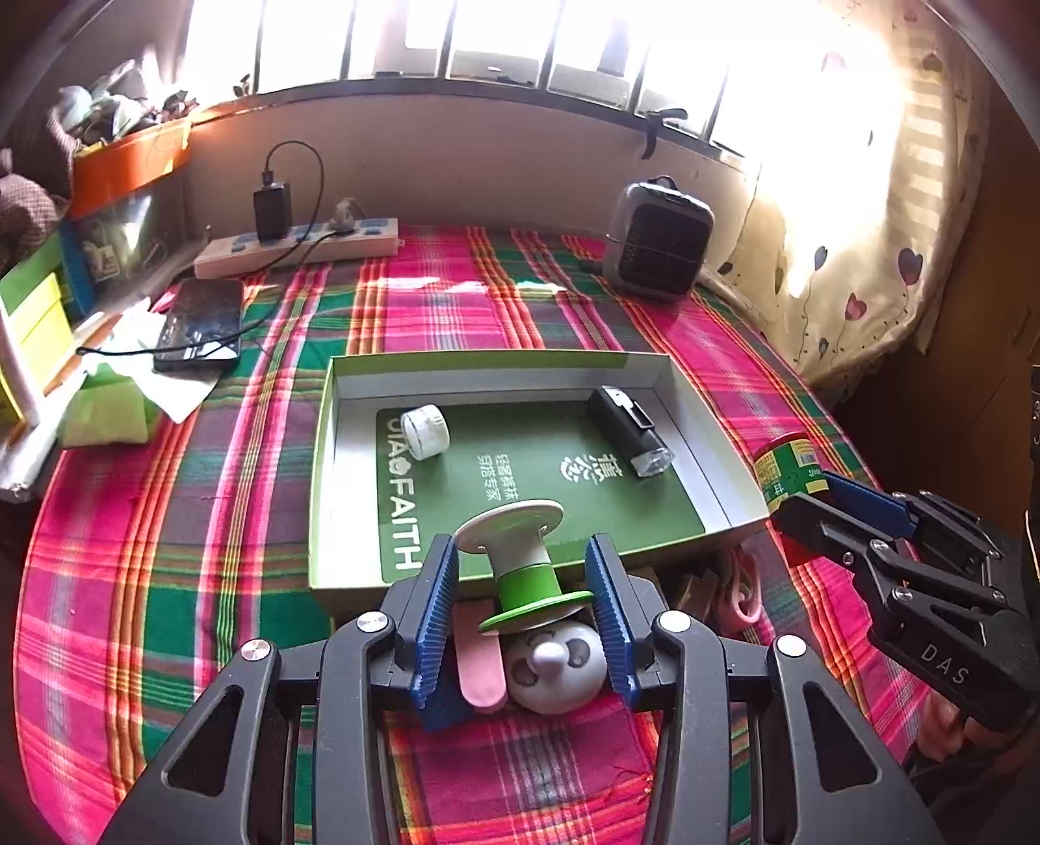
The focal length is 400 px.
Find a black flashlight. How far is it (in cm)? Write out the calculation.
Pixel: (628, 429)
Endpoints: (596, 388), (662, 472)
Span in the image = √((662 - 596)² + (472 - 388)²) = 107 px
Actual span ≈ 6.9 cm
Depth = focal length × actual span / span in the image = 400 × 6.9 / 107 = 25.8 cm
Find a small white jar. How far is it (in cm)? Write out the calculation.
Pixel: (426, 431)
Endpoints: (418, 408), (433, 456)
Span in the image = √((433 - 418)² + (456 - 408)²) = 50 px
Actual span ≈ 2.7 cm
Depth = focal length × actual span / span in the image = 400 × 2.7 / 50 = 21.6 cm
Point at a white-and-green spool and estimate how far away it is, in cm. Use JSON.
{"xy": [520, 566], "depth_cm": 10.5}
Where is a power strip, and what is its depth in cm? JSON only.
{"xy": [299, 244], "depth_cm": 35.0}
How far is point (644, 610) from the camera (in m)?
0.08
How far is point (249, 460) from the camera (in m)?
0.20
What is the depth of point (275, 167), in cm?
38.5
